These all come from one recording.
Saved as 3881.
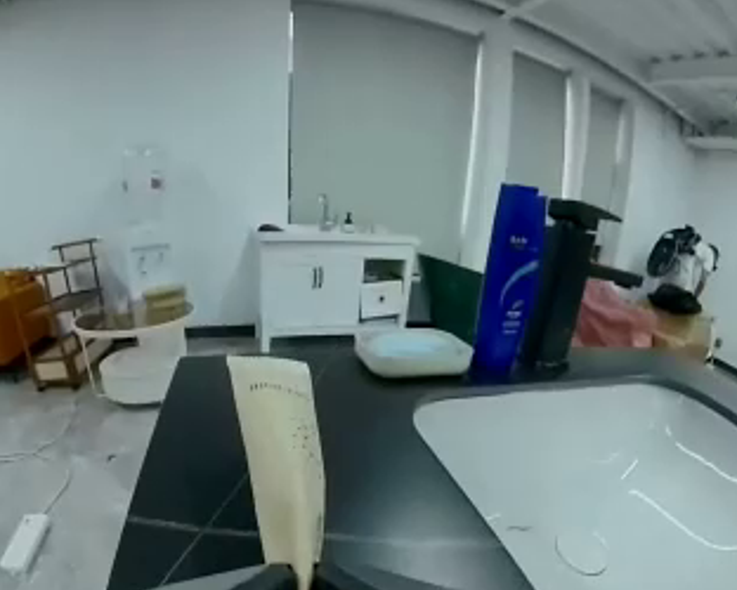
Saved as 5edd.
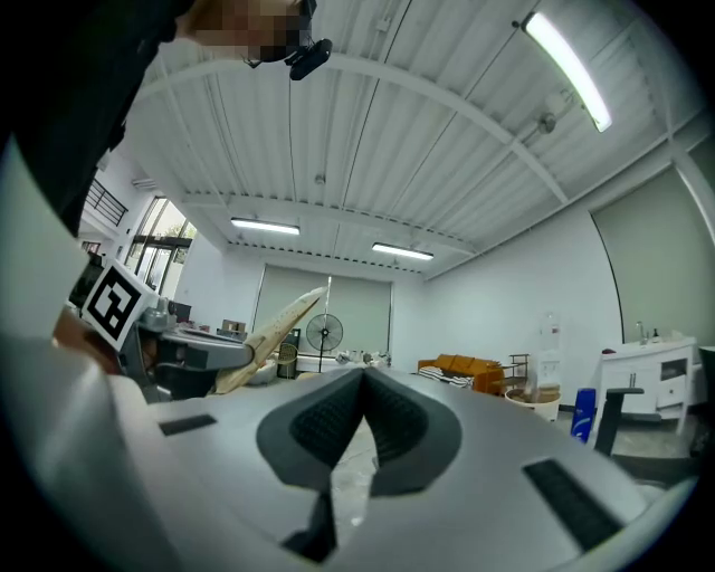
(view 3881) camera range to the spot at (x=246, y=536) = 0.5 ft
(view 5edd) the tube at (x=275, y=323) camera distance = 0.7 ft
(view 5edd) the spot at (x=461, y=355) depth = 10.6 ft
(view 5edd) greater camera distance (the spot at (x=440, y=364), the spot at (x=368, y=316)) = the spot at (x=368, y=316)
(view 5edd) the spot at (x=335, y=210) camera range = 8.3 ft
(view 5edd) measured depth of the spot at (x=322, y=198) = 7.7 ft
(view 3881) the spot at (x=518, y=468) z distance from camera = 0.7 ft
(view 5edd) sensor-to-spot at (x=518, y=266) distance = 7.5 ft
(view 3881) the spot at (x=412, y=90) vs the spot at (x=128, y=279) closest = the spot at (x=128, y=279)
